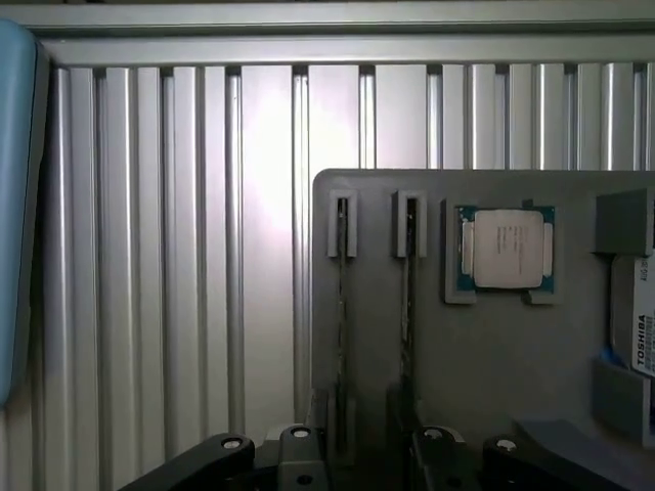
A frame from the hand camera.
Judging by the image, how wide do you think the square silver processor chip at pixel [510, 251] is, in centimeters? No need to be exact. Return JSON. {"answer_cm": 5}
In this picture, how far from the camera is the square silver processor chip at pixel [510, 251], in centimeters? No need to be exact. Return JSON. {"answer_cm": 22}
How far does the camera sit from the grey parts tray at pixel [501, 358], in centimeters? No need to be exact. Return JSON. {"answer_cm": 23}
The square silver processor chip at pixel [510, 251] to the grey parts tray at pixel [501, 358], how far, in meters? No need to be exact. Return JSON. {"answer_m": 0.06}
